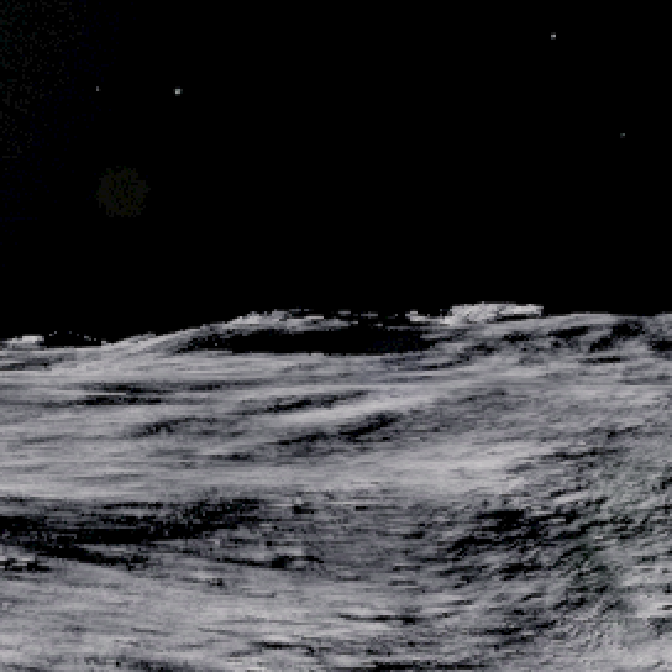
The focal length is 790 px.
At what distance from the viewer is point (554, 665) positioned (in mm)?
22682

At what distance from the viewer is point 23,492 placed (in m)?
36.6

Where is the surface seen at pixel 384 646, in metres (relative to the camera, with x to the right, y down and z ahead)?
(1.13, 8.53, 22.97)

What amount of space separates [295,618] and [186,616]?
3376 mm

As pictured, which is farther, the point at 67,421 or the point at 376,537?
the point at 67,421

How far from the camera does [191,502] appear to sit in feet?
129

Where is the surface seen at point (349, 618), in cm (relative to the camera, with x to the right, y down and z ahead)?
(20, 864, 2528)

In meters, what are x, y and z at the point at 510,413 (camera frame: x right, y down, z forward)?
(15.26, 7.00, 75.66)

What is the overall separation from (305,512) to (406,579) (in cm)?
966

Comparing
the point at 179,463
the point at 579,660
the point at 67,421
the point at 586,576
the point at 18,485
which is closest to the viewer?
the point at 579,660

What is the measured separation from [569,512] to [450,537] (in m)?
8.00

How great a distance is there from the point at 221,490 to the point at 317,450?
1863 centimetres

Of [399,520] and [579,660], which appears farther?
[399,520]

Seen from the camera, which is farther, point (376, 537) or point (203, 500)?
point (203, 500)

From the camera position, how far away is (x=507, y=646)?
79.4ft

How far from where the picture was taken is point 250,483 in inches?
1803

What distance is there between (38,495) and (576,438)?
139 ft

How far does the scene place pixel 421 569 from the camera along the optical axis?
3189 centimetres

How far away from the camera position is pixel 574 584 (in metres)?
31.0

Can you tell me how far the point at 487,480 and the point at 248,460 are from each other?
15.7 metres

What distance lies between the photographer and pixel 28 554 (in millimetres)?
25936

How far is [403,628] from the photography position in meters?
25.1

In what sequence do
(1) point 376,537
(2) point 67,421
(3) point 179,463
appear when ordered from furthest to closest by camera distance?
(2) point 67,421, (3) point 179,463, (1) point 376,537
